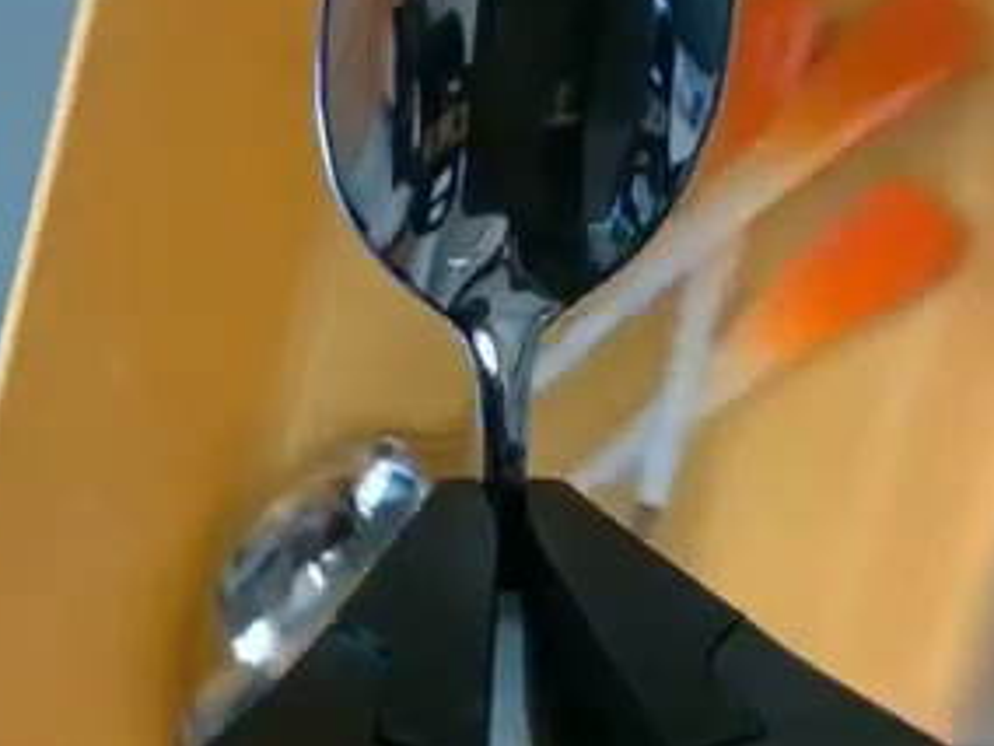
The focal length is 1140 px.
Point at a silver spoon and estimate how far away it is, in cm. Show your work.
Position in the image: (533, 19)
Edges: (321, 107), (705, 134)
Size in pixels = sqrt((705 - 321)**2 + (134 - 107)**2) = 385 px
Physical size ~ 3.5 cm
Distance from the camera = focal length * physical size / size in pixels = 1140 * 3.5 / 385 = 10.4 cm
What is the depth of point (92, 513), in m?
0.189
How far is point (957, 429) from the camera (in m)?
0.192
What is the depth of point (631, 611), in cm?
7.6
